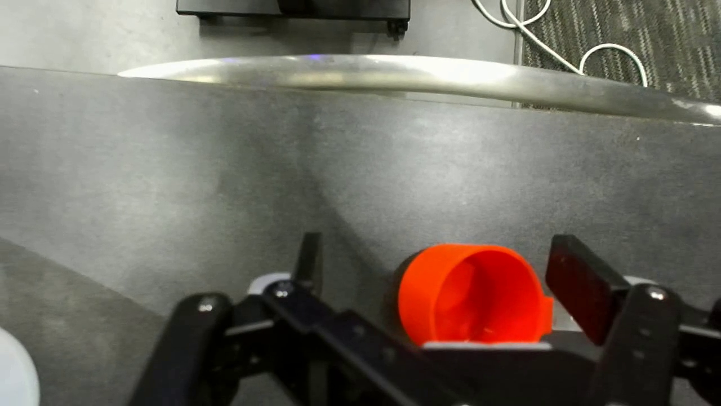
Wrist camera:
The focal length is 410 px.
Prompt: I need to know which is nearer the camera, the cup at (420, 294) or the dishwasher handle at (366, 74).
Response: cup

Prompt: Is point (466, 91) nearer to the camera than point (481, 167), or the other way round?
Response: point (481, 167)

Prompt: closer one? point (49, 288) / point (564, 92)
Response: point (49, 288)

Prompt: From the camera's point of view, is point (444, 24) more than 20 in away? (Y/N)
Response: Y

Prompt: What is the distance between the camera and point (633, 64)? In inches, please. Leave out the unit.
Response: 44.2

